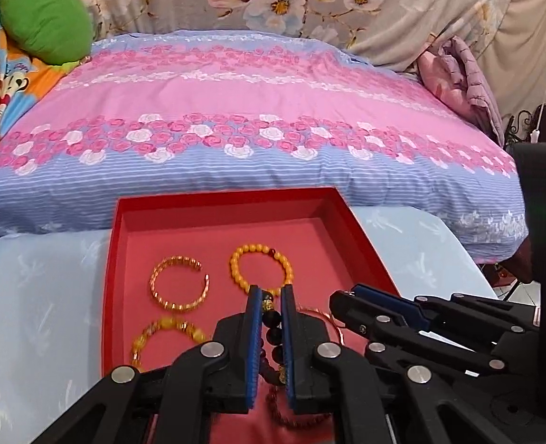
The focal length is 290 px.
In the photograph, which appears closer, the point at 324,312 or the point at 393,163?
the point at 324,312

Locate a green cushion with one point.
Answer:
[45, 23]

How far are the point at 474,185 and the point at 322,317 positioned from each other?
44.5cm

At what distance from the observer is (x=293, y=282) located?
0.288m

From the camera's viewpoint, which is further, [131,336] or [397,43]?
[397,43]

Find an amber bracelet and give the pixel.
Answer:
[164,335]

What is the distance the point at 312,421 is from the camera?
19.0 centimetres

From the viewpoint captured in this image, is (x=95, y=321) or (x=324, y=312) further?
(x=324, y=312)

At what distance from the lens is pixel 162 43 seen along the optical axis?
0.735 metres

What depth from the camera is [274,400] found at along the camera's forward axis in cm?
20.0

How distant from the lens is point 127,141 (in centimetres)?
35.4

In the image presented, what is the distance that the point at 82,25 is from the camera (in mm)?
538

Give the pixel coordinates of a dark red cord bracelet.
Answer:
[298, 419]

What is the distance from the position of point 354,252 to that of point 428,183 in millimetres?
247

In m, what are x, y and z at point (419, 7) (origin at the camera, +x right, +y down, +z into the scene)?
(0.573, -0.825, 0.796)

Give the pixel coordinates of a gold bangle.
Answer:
(178,283)

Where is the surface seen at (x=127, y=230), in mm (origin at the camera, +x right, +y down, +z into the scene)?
(-157, 9, 288)

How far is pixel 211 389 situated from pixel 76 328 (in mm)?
219

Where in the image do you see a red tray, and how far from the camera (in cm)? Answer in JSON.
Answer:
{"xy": [118, 212], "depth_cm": 25.6}

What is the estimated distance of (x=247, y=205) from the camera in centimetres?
31.5

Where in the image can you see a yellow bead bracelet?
[260, 269]

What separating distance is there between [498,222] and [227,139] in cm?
57.9

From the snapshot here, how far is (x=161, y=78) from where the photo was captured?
53.6cm
